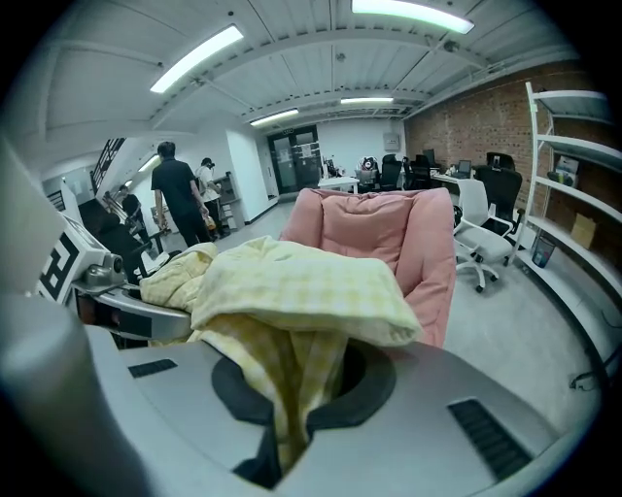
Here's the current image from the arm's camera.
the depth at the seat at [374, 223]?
approx. 51 cm
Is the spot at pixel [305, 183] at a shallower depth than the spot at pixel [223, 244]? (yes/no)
no
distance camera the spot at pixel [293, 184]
approx. 535 cm
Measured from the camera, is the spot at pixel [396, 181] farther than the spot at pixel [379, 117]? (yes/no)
no
